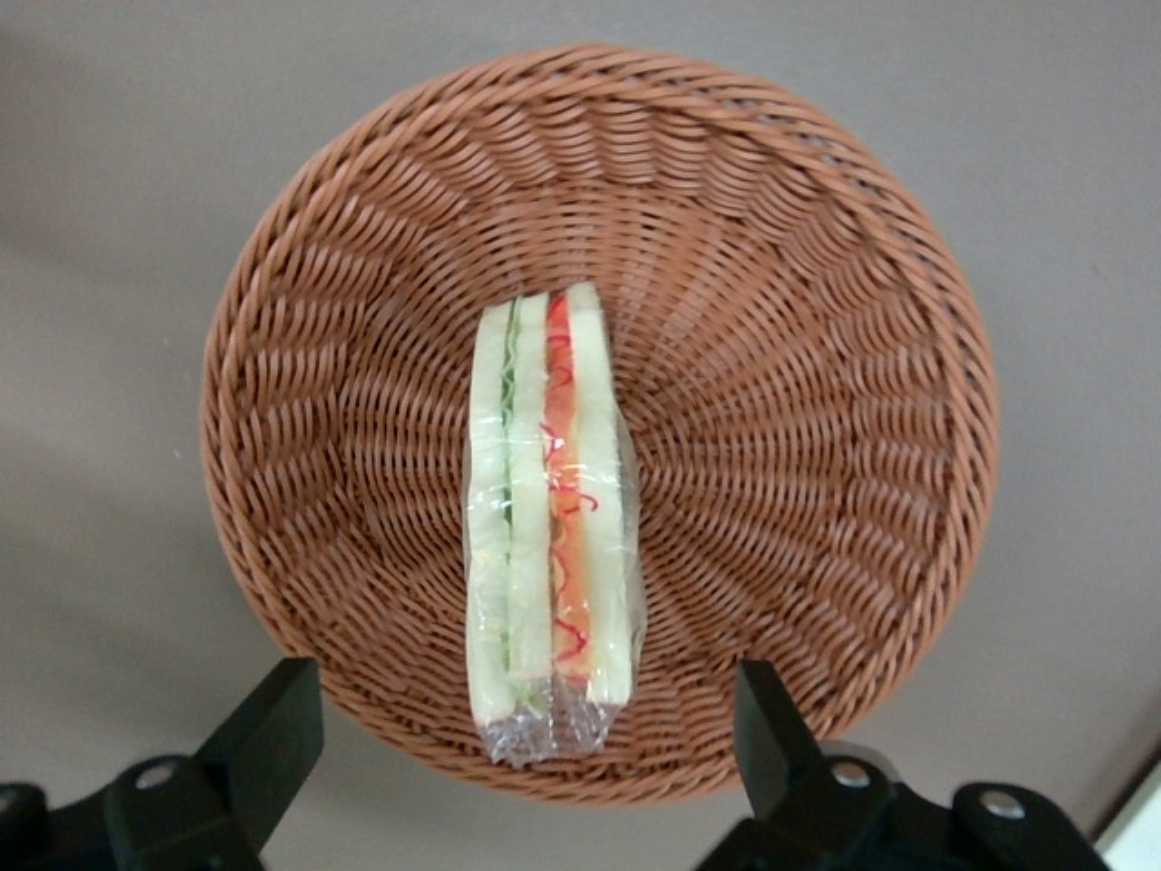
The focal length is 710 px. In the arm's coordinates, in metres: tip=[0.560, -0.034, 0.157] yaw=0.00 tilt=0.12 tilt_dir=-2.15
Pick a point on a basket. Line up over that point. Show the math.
Basket: pixel (817, 381)
Going straight down, the gripper lands at: (555, 574)
Error right in the image ≈ 0.098 m
Error up in the image ≈ 0.042 m
Image right, in the arm's axes = (cos(yaw), sin(yaw)) = (cos(0.00), sin(0.00)) = (1.000, 0.000)
Image up, in the arm's axes = (-sin(yaw), cos(yaw)) = (0.000, 1.000)
Move = error right × image right + error up × image up = 0.098 × (1.000, 0.000) + 0.042 × (0.000, 1.000) = (0.098, 0.042) m
Target = tip + move = (0.560, -0.034) + (0.098, 0.042) = (0.658, 0.008) m
Length of the move = √(0.098² + 0.042²) = 0.107 m
Already lined up (within 0.02 m)? 0.107 ≥ 0.02, so no
